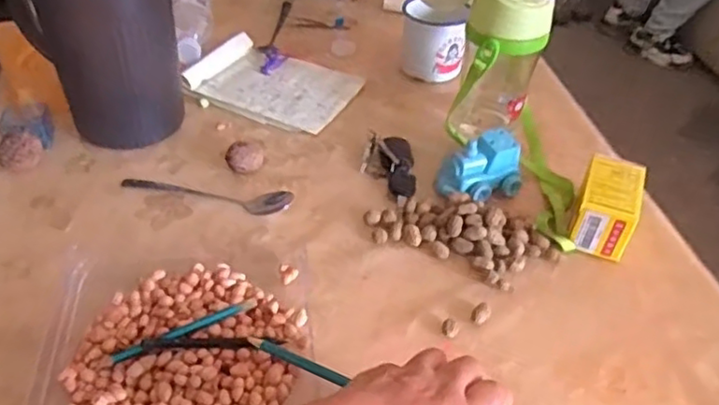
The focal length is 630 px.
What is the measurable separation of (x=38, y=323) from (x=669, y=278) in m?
0.542

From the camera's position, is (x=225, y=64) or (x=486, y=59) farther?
(x=225, y=64)

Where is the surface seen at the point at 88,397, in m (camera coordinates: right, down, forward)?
(-0.194, 0.139, 0.435)

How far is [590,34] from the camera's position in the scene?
196.0 cm

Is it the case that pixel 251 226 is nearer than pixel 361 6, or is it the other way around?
pixel 251 226

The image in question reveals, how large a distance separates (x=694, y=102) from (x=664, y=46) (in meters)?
0.208

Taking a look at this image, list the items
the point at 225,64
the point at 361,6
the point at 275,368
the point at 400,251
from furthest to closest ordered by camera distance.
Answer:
1. the point at 361,6
2. the point at 225,64
3. the point at 400,251
4. the point at 275,368

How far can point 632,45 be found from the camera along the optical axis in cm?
189.2

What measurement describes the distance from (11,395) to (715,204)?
4.720ft

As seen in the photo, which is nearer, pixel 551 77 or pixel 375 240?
pixel 375 240

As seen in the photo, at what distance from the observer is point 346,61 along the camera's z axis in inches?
33.15

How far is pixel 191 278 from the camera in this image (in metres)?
0.524

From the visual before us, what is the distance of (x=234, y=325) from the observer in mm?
486

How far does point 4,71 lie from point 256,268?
18.04 inches

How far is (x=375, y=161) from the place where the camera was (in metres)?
0.684

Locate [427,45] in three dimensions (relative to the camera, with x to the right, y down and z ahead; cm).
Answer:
(8.3, -18.9, 81.0)

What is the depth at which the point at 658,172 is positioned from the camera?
5.011 feet

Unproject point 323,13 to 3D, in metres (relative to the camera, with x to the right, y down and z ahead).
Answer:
(-0.054, -0.274, 0.970)

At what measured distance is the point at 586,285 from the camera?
0.558 meters

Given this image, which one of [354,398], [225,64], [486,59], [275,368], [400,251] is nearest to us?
[354,398]

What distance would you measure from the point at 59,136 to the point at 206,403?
406 millimetres

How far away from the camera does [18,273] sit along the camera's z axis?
0.534m

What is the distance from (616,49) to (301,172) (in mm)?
1524
